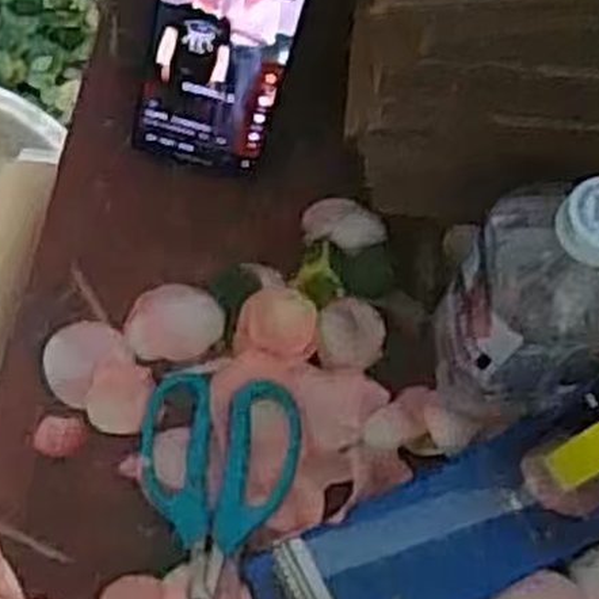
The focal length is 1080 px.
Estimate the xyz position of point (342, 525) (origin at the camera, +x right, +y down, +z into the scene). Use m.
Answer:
(0.019, 0.105, 0.536)

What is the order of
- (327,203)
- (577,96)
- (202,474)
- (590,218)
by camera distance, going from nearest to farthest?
(590,218), (577,96), (202,474), (327,203)

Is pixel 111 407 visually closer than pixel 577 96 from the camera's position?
No

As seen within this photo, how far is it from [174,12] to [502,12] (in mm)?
188

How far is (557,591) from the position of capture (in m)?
0.546

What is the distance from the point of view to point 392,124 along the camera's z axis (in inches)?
20.26

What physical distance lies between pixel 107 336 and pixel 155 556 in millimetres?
114

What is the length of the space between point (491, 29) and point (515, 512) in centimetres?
23.0

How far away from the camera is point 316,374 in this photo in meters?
0.581

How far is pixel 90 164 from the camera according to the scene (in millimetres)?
630

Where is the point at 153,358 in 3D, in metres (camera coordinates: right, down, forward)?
(-0.078, 0.031, 0.581)

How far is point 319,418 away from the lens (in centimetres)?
57.1

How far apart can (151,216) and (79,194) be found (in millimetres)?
48

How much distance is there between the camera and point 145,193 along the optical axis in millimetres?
622

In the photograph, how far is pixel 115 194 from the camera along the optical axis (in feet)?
2.051

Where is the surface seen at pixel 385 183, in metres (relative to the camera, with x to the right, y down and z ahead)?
(0.046, -0.063, 0.585)

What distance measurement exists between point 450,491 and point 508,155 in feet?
0.541

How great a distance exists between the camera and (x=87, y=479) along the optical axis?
56.4cm

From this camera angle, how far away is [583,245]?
41.4 centimetres

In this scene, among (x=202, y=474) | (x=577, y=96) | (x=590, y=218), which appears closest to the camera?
(x=590, y=218)

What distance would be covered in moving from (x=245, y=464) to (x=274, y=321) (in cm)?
7.6

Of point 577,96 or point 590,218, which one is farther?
point 577,96
